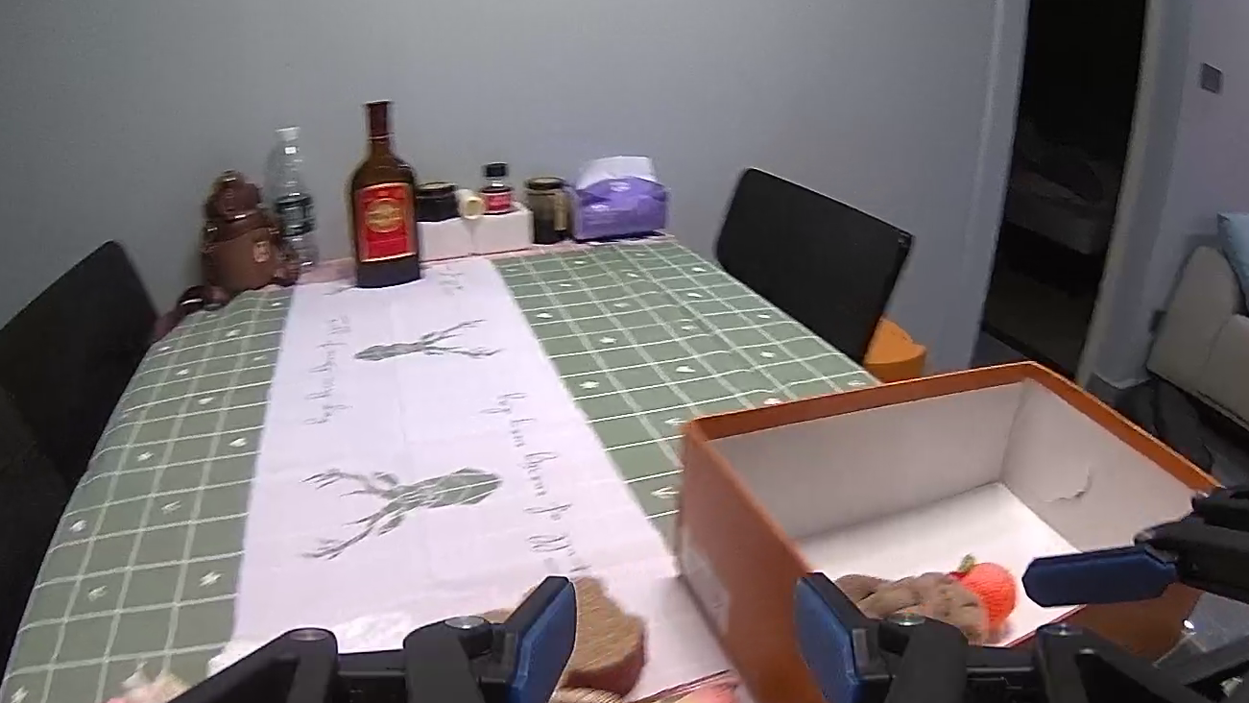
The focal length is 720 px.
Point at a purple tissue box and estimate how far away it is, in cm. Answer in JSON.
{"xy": [621, 201], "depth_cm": 109.6}
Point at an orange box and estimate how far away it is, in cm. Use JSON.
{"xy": [740, 536], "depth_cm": 35.5}
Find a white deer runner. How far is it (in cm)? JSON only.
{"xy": [416, 432], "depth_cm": 59.6}
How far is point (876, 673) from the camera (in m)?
0.10
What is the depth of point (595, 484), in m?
0.55
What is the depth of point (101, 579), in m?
0.39
